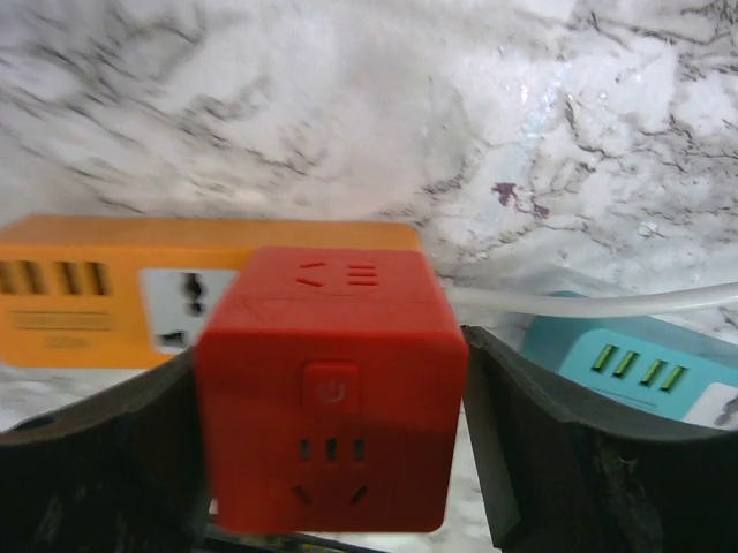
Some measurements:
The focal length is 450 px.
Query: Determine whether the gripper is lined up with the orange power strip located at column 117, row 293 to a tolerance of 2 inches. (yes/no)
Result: No
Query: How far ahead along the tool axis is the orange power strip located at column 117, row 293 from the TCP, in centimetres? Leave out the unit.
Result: 1.5
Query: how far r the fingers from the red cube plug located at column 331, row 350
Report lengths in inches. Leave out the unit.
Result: 2.1
